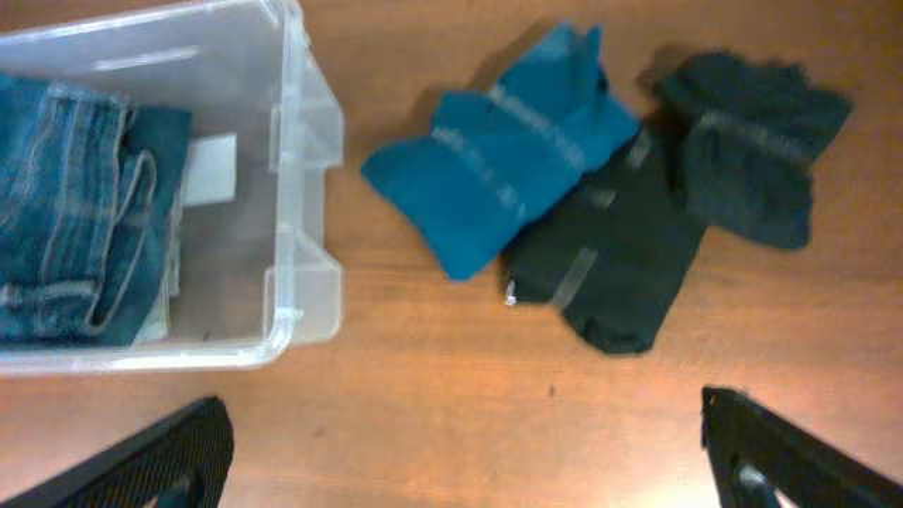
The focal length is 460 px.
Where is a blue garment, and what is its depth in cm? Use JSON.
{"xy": [474, 178], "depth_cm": 35.4}
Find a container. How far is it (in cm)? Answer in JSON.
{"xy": [208, 57], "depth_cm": 39.4}
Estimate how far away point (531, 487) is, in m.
0.369
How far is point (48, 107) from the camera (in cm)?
38.3
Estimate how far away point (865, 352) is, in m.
0.353
